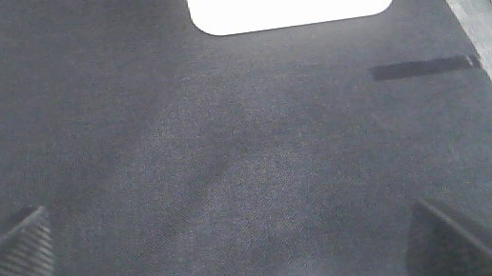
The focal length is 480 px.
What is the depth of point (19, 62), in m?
0.477
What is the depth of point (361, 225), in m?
0.388
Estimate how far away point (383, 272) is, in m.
0.368
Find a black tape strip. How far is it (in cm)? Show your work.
Pixel: (424, 67)
Opposite edges: (372, 74), (479, 60)
Apparent span = √((479 − 372)² + (74 − 60)²) = 108 px
True span ≈ 10.8 cm
Distance = focal length × true span ÷ apparent span = 480 × 10.8 ÷ 108 = 48.0 cm
